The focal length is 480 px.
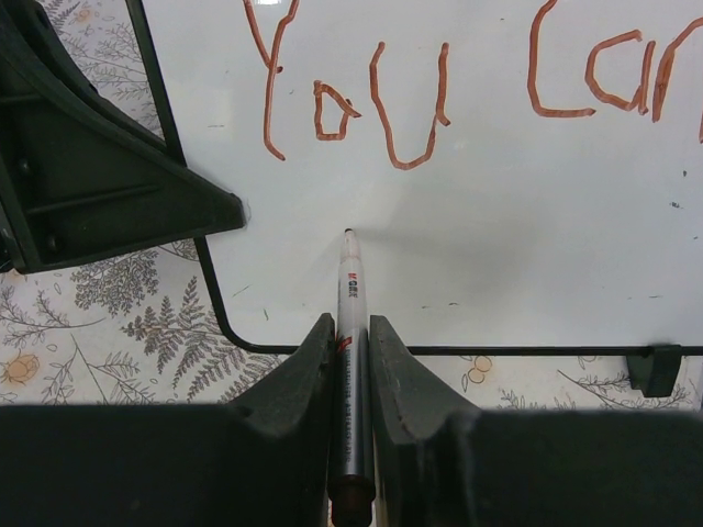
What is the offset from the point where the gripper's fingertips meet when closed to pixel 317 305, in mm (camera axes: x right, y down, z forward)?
(-18, 1, 91)

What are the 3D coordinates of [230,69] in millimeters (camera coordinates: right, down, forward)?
(-46, -73, 179)

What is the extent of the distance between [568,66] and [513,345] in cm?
13.5

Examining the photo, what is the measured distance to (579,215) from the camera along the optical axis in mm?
198

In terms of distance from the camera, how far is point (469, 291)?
0.226m

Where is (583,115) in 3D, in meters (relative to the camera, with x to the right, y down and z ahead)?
(0.087, -0.055, 0.175)

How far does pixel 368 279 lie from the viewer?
8.97 inches

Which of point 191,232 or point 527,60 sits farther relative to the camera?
point 191,232

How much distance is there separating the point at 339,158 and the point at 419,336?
0.103m

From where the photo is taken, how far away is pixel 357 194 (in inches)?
8.00

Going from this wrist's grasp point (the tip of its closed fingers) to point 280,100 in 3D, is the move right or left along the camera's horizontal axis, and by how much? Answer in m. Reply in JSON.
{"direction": "left", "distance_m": 0.028}

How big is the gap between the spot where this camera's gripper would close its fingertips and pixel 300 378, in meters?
0.057

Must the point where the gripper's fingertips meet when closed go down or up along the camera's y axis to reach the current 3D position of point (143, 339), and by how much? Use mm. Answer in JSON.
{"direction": "down", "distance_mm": 26}

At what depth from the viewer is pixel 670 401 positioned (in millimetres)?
247

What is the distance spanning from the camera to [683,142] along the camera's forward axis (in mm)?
177

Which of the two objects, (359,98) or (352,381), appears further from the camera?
(359,98)

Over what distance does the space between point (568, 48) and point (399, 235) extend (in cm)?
9.6

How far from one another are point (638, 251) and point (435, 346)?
0.104m

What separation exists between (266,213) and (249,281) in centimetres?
4.1

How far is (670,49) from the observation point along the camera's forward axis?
16.0cm

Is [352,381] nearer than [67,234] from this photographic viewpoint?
Yes

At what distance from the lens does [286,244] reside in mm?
221

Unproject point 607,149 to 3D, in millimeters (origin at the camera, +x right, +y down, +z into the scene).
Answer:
(99, -44, 182)

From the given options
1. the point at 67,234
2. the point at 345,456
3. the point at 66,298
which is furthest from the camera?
the point at 66,298

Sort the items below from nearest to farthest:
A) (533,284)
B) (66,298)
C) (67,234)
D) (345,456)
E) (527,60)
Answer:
(345,456) < (527,60) < (67,234) < (533,284) < (66,298)

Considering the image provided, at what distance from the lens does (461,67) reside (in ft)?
0.558

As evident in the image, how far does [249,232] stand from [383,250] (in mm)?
62
